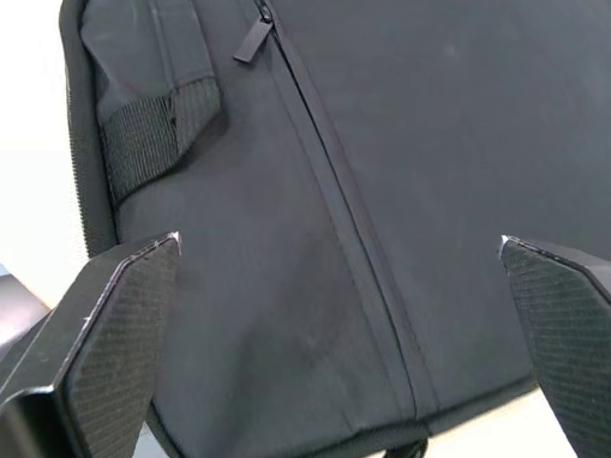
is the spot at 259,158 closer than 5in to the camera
no
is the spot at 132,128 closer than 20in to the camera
yes
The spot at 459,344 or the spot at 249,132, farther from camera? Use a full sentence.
Of the spot at 459,344 and the spot at 249,132, the camera is farther from the spot at 249,132.
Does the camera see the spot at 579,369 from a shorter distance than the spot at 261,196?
yes
